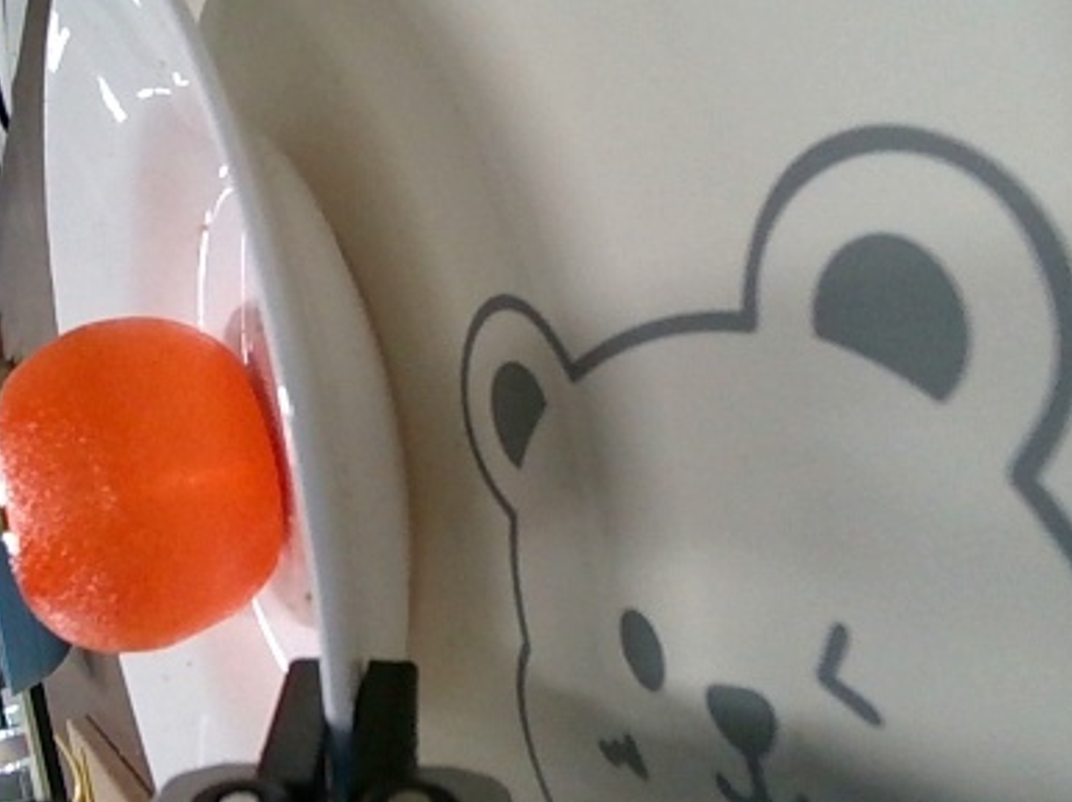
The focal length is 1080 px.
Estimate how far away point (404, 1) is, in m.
0.174
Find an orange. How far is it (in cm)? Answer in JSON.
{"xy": [131, 437], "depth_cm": 21.7}
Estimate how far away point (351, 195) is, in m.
0.205
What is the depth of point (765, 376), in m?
0.115
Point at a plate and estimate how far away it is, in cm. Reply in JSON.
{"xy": [181, 220], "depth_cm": 25.5}
